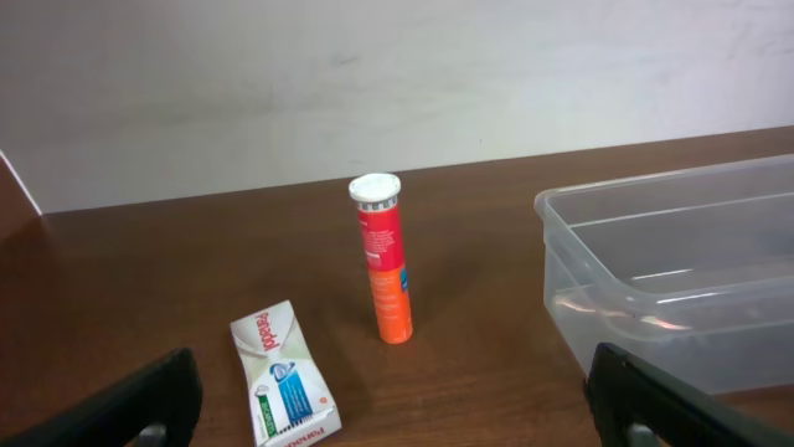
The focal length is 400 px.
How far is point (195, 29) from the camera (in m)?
0.529
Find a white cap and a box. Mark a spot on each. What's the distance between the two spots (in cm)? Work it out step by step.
White cap: pixel (374, 188), depth ≈ 26.7 cm
Box: pixel (293, 407), depth ≈ 24.7 cm
Difference across the image ≈ 14.5 cm
Depth difference = 26.7 - 24.7 = 2.0 cm
Distance = √(difference across the image² + depth difference²) = √(14.5² + 2.0²) = 14.6 cm
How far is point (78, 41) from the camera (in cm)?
53.0
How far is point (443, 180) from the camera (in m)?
0.588
